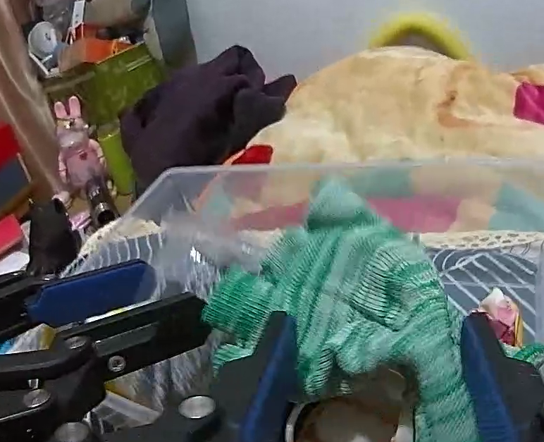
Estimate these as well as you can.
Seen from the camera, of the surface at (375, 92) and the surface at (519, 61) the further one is the surface at (519, 61).
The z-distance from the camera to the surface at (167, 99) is 81.8 cm.
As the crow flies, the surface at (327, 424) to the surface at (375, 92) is 62.2 cm.
